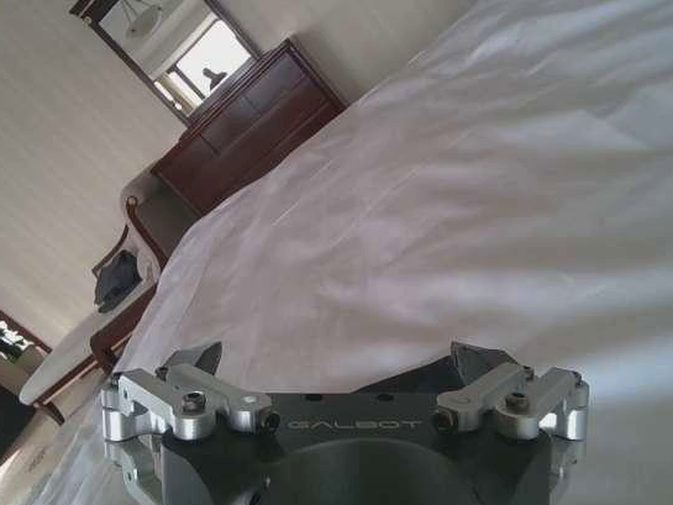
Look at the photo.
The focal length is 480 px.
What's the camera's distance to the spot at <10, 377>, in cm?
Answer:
441.8 cm
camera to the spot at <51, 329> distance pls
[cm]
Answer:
394.4 cm
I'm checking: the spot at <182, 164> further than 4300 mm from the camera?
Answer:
no
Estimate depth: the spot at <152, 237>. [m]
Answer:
2.834 m
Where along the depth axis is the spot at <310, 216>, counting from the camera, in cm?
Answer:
78.5 cm
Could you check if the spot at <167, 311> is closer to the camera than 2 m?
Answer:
yes
